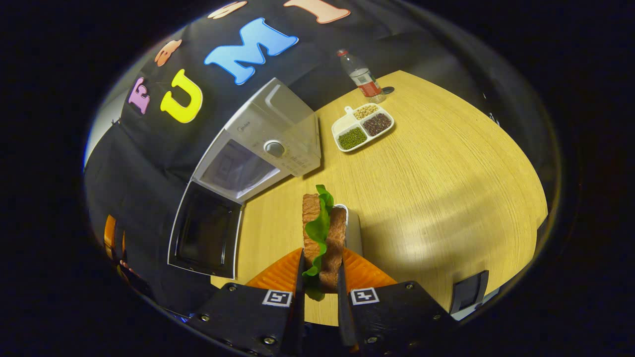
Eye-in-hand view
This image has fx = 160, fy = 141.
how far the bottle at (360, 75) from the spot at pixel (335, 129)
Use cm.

19.6 centimeters.

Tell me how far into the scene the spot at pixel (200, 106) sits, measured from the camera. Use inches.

20.5 inches.

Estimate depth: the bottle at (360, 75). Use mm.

319 millimeters.

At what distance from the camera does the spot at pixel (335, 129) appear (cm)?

42.7 centimeters.

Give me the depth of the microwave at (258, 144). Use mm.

309 millimeters.

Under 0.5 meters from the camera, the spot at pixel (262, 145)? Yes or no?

Yes.

